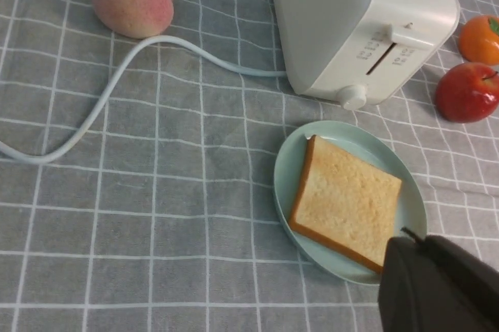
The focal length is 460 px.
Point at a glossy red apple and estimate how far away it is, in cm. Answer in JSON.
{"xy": [469, 89], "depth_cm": 58.6}
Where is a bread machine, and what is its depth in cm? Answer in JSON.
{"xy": [368, 18], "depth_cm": 41.6}
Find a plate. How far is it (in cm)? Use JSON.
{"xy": [346, 135], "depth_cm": 51.4}
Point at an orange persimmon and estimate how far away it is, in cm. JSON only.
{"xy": [487, 37], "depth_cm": 68.6}
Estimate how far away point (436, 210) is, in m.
0.534
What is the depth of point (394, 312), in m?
0.103
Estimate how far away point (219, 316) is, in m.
0.385
